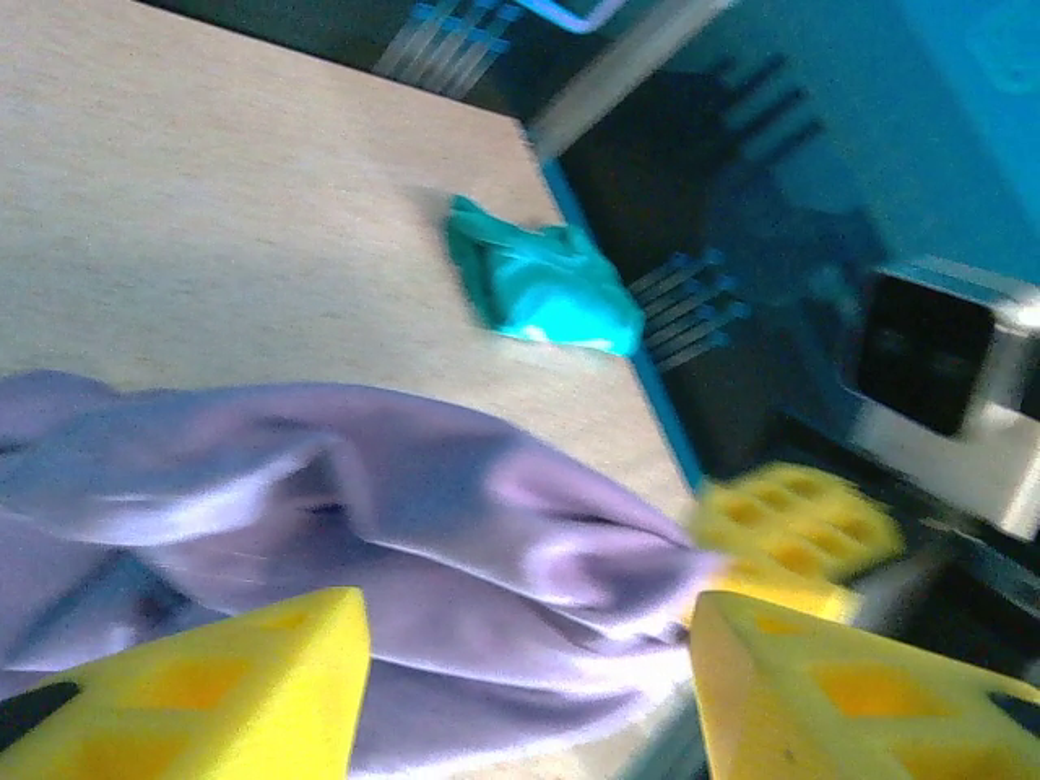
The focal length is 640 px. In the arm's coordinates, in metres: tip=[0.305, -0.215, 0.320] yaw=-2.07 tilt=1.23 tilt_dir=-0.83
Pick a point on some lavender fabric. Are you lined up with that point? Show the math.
Lavender fabric: at (528, 589)
Where the gripper would land if lowered vertically: (55, 762)
Gap right in the picture ≈ 0.024 m
Gap up in the picture ≈ 0.017 m
Picture right, in the arm's axes = (cos(yaw), sin(yaw)) = (cos(-2.07), sin(-2.07)) = (-0.479, -0.878)
Picture up, in the arm's axes = (-sin(yaw), cos(yaw)) = (0.878, -0.479)
Move = gap right × picture right + gap up × picture up = 0.024 × (-0.479, -0.878) + 0.017 × (0.878, -0.479) = (0.003, -0.029) m
New position = tip + move = (0.305, -0.215) + (0.003, -0.029) = (0.308, -0.244) m
Length of the move = √(0.003² + (-0.029)²) = 0.029 m
Lined up (within 0.02 m)? 0.029 ≥ 0.02, so no
